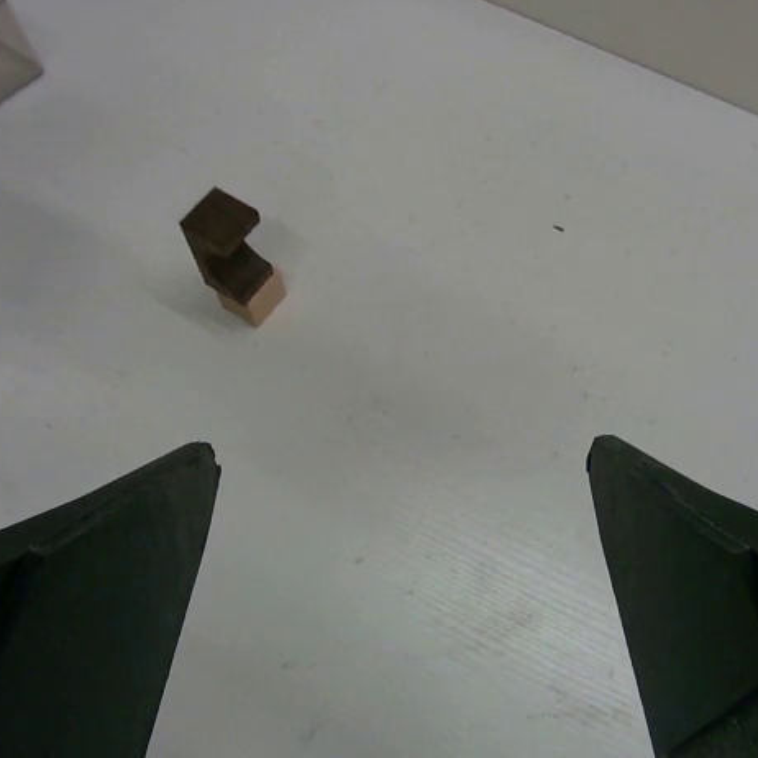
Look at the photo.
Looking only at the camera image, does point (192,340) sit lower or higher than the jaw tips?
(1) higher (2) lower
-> (1) higher
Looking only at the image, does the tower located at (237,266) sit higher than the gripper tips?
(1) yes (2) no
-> (1) yes
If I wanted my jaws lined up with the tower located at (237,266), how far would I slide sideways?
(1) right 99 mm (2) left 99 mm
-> (2) left 99 mm
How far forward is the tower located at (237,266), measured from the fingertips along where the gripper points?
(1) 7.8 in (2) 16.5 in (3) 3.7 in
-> (1) 7.8 in
